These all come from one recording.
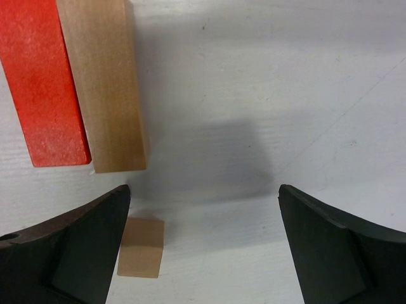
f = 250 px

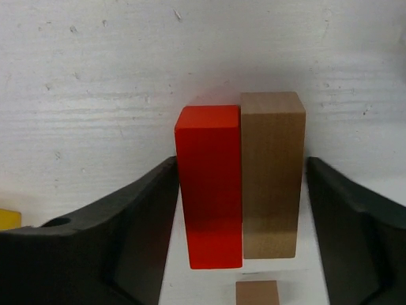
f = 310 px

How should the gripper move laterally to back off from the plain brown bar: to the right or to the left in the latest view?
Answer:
left
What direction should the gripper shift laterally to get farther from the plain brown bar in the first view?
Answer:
right
